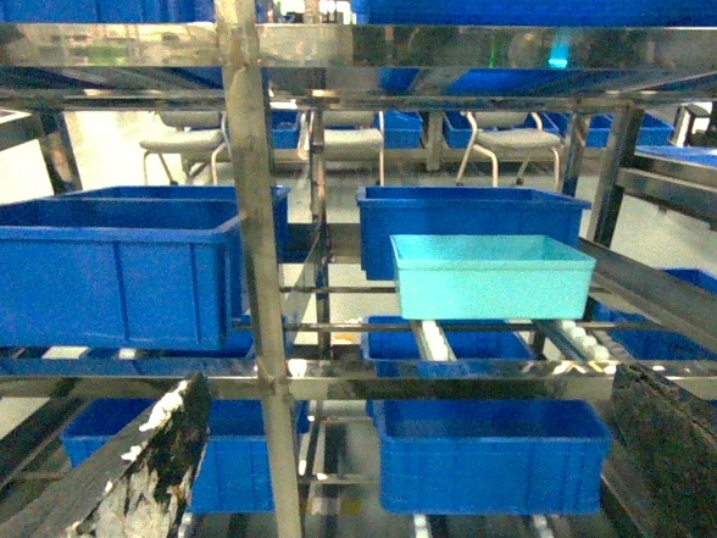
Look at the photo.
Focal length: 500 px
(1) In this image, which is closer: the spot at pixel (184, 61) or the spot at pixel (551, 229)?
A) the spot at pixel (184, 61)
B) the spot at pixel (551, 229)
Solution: A
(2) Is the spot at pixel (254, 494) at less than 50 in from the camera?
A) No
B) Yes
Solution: B
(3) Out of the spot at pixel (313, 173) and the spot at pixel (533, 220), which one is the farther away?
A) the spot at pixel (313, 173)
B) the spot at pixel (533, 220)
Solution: A
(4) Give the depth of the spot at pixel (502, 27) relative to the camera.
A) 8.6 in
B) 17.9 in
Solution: B
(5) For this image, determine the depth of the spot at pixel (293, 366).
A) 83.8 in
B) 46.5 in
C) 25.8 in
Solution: C
